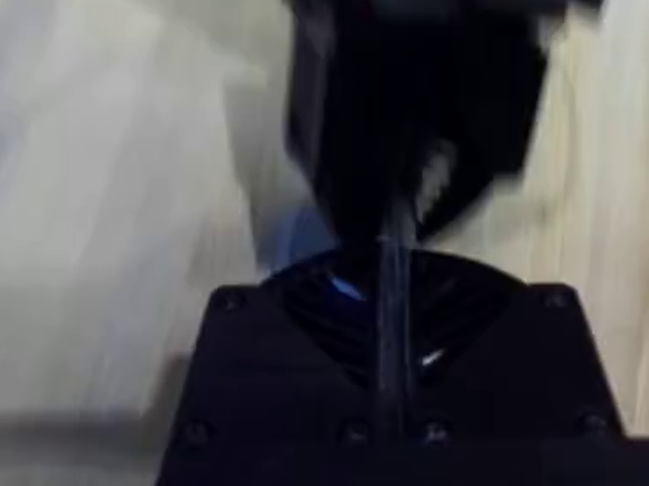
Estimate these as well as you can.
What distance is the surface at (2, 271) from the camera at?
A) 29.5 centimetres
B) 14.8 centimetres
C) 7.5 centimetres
A) 29.5 centimetres
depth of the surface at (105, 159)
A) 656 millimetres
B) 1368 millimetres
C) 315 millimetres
C) 315 millimetres
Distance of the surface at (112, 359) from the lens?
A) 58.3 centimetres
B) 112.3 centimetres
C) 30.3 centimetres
C) 30.3 centimetres
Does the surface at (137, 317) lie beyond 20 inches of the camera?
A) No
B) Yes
A) No
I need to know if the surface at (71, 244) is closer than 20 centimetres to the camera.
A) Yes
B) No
B) No
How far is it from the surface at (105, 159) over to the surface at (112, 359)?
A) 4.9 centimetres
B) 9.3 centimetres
B) 9.3 centimetres
